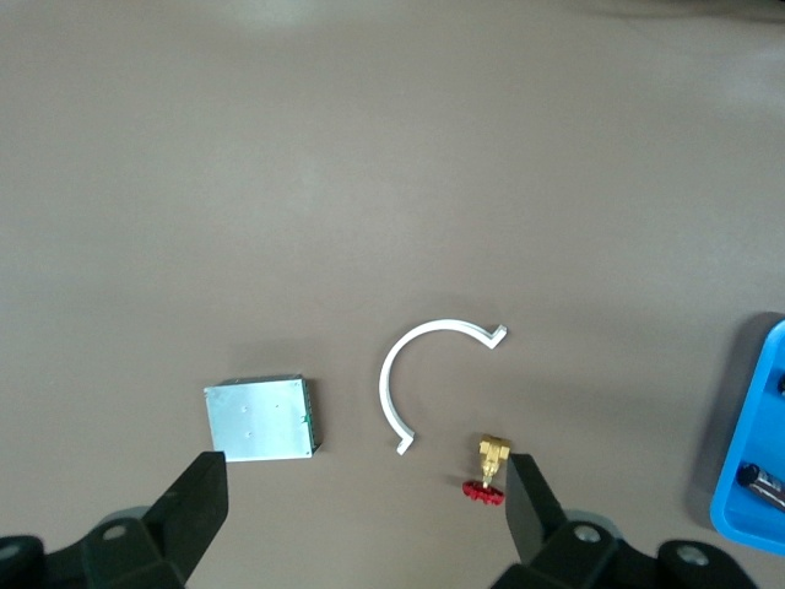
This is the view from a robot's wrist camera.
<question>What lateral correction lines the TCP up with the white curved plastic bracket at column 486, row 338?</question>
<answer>right: 4 in</answer>
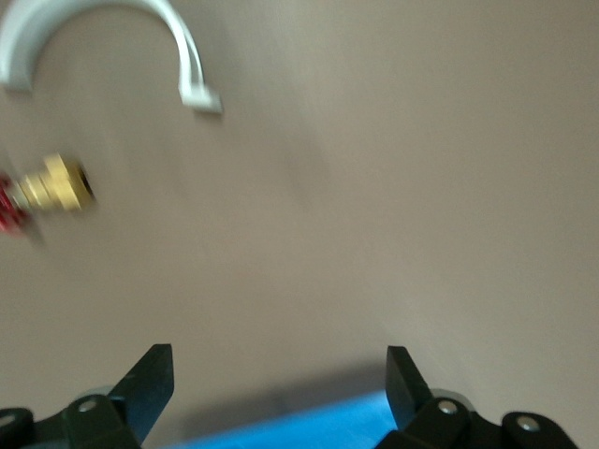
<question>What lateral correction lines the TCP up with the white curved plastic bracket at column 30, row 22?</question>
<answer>left: 8 in</answer>
